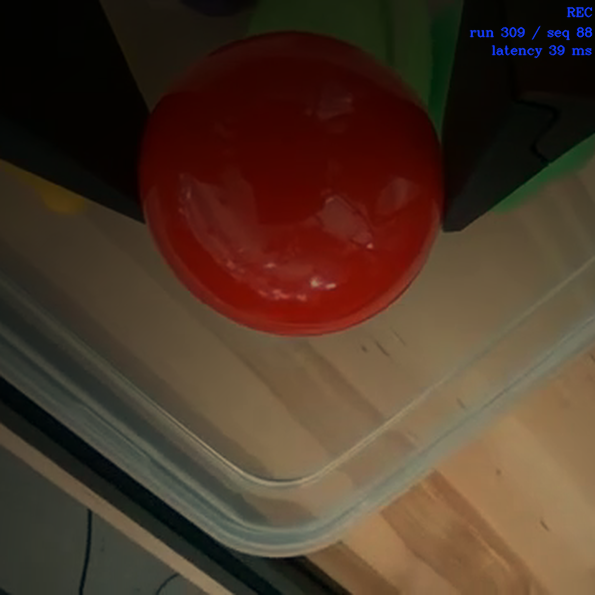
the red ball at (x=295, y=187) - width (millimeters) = 49
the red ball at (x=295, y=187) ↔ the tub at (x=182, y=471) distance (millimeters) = 92
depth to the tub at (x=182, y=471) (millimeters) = 139
